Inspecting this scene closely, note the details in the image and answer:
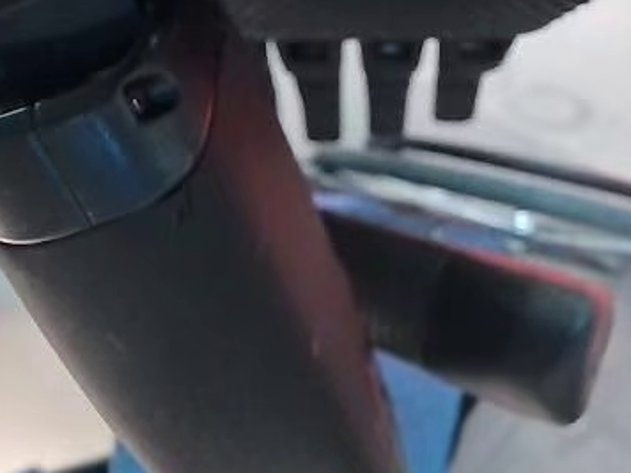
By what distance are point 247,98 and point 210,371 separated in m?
0.040

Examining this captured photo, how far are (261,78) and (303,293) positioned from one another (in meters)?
0.032

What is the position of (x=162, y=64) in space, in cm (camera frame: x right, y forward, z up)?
(-1.8, 6.1, 2.0)

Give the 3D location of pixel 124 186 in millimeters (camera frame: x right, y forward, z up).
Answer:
(-23, 64, 6)

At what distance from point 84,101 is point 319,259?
4.2 centimetres

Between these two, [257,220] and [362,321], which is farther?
[362,321]

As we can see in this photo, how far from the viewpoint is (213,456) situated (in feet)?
0.292

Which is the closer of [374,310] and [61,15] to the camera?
[61,15]

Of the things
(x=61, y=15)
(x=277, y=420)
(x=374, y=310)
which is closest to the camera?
(x=61, y=15)

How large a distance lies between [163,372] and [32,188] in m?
0.032

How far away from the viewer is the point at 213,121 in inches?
2.60

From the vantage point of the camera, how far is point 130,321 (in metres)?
0.075

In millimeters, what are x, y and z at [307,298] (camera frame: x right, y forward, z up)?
(-1, 82, -9)

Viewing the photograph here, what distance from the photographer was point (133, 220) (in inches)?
2.62

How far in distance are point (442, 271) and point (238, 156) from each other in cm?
6.3

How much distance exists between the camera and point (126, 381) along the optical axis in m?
0.081

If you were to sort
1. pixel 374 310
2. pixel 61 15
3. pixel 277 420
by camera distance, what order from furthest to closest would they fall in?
1. pixel 374 310
2. pixel 277 420
3. pixel 61 15

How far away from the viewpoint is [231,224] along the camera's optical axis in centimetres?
7.1

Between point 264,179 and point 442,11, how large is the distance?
0.106 feet

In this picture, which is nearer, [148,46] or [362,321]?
[148,46]

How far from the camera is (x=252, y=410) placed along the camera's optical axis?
85 millimetres

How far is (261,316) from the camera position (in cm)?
7.8

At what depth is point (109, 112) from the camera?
0.060m
